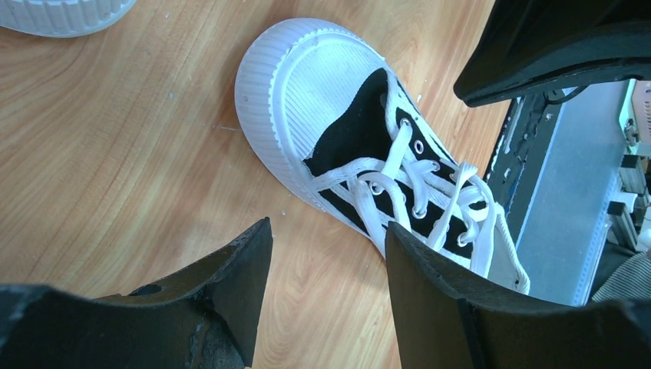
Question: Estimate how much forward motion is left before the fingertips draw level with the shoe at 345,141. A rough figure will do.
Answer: About 0.05 meters along the axis.

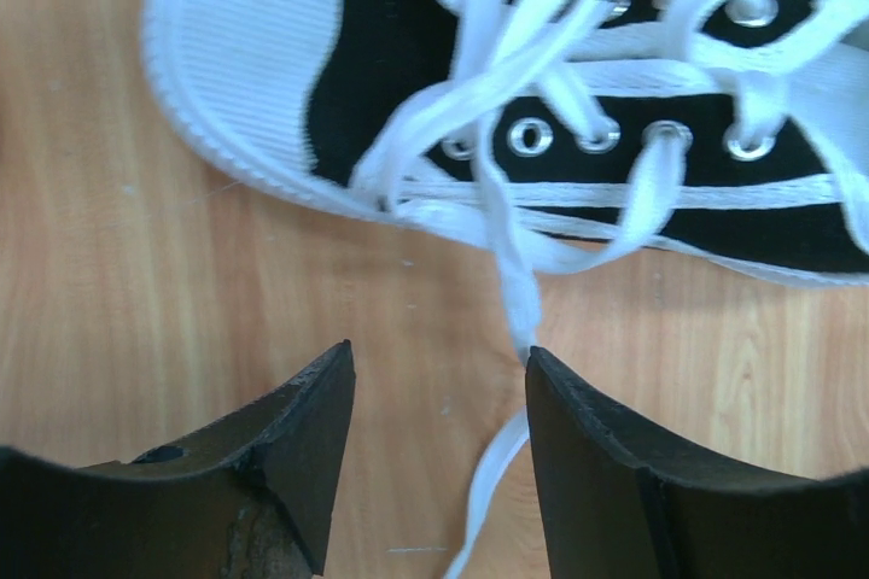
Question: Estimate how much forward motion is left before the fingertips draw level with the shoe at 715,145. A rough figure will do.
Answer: About 0.01 meters along the axis.

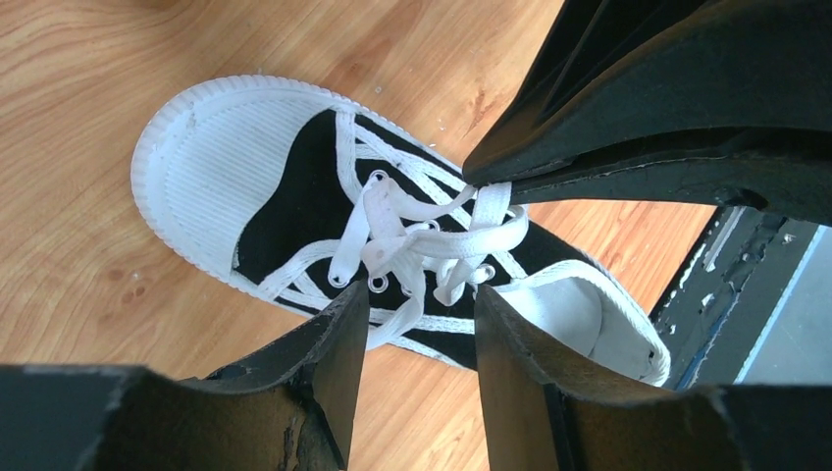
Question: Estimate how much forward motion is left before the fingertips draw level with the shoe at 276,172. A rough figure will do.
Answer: About 0.04 meters along the axis.

